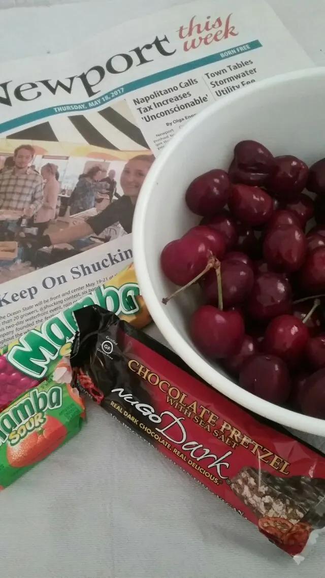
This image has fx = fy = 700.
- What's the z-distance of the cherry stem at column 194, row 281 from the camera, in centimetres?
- 30.3 centimetres from the camera.
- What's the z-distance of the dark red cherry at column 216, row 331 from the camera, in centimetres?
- 29.5 centimetres from the camera.
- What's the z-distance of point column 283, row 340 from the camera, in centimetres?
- 30.4 centimetres from the camera.
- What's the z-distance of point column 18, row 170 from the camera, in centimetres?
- 42.4 centimetres from the camera.
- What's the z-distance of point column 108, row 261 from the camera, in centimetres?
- 39.6 centimetres from the camera.
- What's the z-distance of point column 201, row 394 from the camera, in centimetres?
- 31.7 centimetres from the camera.
